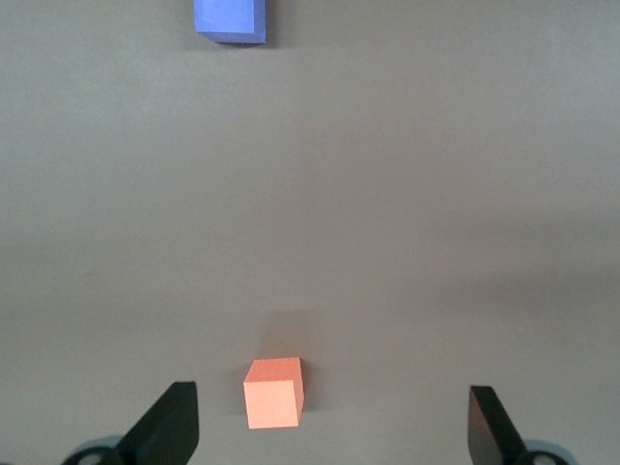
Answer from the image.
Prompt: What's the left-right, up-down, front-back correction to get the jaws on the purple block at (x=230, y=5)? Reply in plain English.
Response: Travel 12.2 centimeters left, 24.3 centimeters up and 32.2 centimeters forward.

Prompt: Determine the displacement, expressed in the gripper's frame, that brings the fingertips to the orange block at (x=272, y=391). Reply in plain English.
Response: In the tool frame, the offset from the fingertips to the orange block at (x=272, y=391) is 10.0 centimeters left, 18.3 centimeters down and 37.0 centimeters forward.

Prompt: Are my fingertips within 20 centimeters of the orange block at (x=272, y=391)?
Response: Nope

